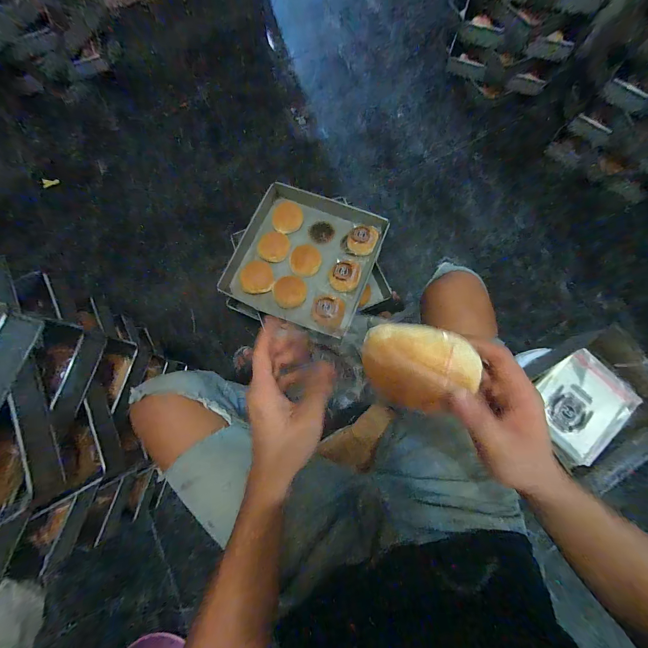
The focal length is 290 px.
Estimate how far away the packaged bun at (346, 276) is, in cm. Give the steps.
Endpoints: (344, 260), (344, 293)
Real size ≈ 9.9 cm
Size in pixels = 293 - 260 = 33 px
Distance from the camera = focal length × real size / size in pixels = 290 × 9.9 / 33 = 87.0 cm
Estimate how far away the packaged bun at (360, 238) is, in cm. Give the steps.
Endpoints: (346, 239), (379, 239)
Real size ≈ 10.4 cm
Size in pixels = 379 - 346 = 33 px
Distance from the camera = focal length × real size / size in pixels = 290 × 10.4 / 33 = 91.4 cm
